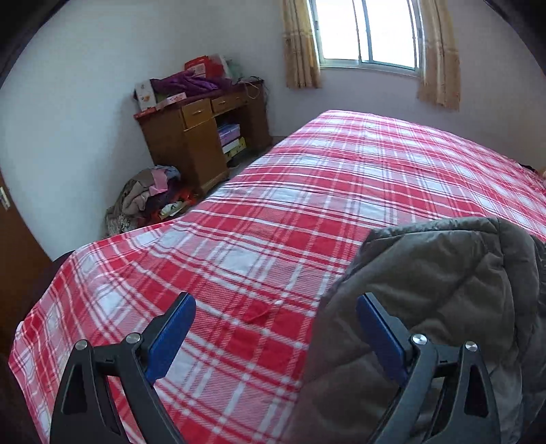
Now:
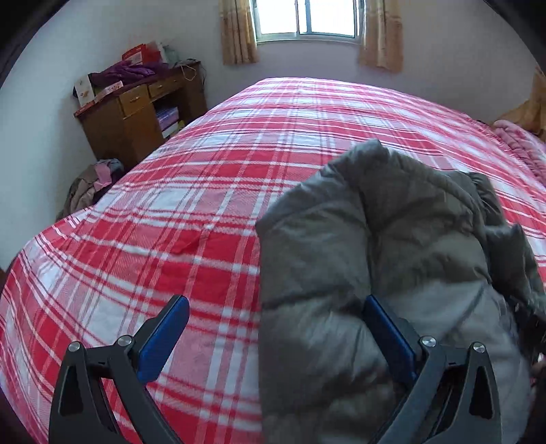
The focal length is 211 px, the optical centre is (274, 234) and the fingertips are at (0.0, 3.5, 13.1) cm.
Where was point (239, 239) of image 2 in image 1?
[303, 319]
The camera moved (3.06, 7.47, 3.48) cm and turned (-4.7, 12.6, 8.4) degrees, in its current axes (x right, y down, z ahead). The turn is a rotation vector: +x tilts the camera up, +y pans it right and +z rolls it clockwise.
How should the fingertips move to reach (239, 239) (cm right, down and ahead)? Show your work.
Match in image 1: (303, 319)
Lens distortion: too large to triangulate
Estimated depth ≈ 21.2 cm
Right of the camera = (x - centre x) * depth / focal length = (239 - 274) * 21.2 / 211 = -3.5 cm
Down from the camera = (y - centre y) * depth / focal length = (239 - 234) * 21.2 / 211 = 0.5 cm
From the fingertips = (right, down, depth) - fingertips = (-3.5, 0.5, 21.2) - (0.0, 3.5, 13.1) = (-3.5, -3.0, 8.1) cm
Would the fingertips close on that exact spot? no
